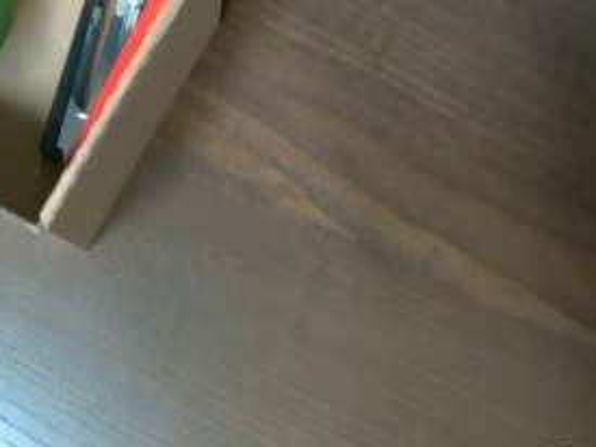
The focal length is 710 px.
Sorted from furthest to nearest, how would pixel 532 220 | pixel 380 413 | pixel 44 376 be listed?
1. pixel 532 220
2. pixel 380 413
3. pixel 44 376

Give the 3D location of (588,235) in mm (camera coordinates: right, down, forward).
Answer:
(141, 6, 375)

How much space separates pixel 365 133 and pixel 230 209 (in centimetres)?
7.8

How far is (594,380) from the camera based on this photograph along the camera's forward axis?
0.366 metres

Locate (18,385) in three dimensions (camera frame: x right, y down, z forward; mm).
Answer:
(-135, 78, 323)

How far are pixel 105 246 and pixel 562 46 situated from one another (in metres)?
0.253

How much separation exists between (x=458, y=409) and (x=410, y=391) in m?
0.024

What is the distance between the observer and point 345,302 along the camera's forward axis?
352mm

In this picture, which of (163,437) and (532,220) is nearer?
(163,437)

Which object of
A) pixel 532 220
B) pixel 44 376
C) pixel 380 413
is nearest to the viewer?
pixel 44 376

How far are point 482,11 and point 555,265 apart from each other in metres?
0.134

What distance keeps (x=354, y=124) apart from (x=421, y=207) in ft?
0.173

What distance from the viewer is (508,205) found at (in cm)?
37.1

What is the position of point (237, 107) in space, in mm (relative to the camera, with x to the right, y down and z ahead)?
(-32, -58, 356)

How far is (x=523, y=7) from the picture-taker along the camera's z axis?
38.5cm

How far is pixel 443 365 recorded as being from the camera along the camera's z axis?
1.166ft

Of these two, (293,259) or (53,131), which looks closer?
(53,131)

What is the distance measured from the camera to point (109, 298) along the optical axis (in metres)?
0.335

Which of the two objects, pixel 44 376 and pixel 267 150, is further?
pixel 267 150

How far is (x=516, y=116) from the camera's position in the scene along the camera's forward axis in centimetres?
37.7

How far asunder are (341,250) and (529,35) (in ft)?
0.484

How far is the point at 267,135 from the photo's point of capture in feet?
1.170

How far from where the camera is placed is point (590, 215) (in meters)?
0.376
